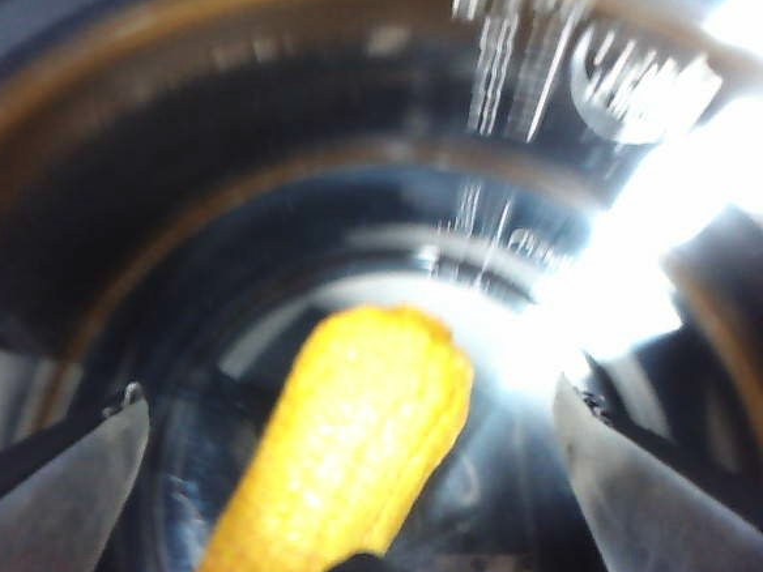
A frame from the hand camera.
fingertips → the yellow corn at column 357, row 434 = 1.5 cm
